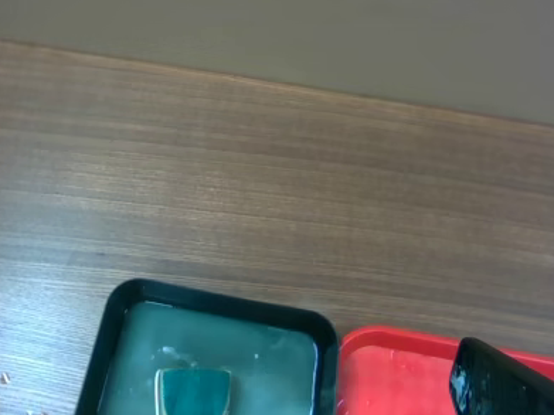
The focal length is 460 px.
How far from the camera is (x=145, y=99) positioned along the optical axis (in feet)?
1.659

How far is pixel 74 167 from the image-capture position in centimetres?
45.3

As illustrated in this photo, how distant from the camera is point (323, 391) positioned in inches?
14.80

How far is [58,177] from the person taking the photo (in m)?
0.446

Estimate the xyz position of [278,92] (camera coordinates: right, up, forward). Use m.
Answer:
(0.000, 0.132, 0.534)

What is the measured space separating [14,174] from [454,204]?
17.75 inches

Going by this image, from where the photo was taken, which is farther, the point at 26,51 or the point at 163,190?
the point at 26,51

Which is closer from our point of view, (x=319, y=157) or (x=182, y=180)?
(x=182, y=180)

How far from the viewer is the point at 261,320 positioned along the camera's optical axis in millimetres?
400

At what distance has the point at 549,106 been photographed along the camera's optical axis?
0.542 metres

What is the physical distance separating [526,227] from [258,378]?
311mm

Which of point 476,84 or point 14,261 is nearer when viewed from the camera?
point 14,261

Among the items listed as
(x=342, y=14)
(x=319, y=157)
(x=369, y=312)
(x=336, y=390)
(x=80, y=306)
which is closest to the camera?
(x=336, y=390)

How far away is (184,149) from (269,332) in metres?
0.209

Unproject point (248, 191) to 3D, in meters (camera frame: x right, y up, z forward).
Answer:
(-0.030, 0.016, 0.468)

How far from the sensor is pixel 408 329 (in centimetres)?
42.6

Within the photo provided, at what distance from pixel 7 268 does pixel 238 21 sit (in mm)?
334

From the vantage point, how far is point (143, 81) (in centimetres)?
51.7

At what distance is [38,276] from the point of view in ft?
1.303

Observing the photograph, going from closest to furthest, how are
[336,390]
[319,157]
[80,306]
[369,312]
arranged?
[336,390], [80,306], [369,312], [319,157]

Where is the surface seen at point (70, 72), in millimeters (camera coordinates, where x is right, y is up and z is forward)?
(-242, 158, 511)

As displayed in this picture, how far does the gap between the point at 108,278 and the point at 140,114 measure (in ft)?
0.626

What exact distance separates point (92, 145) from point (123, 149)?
34 millimetres
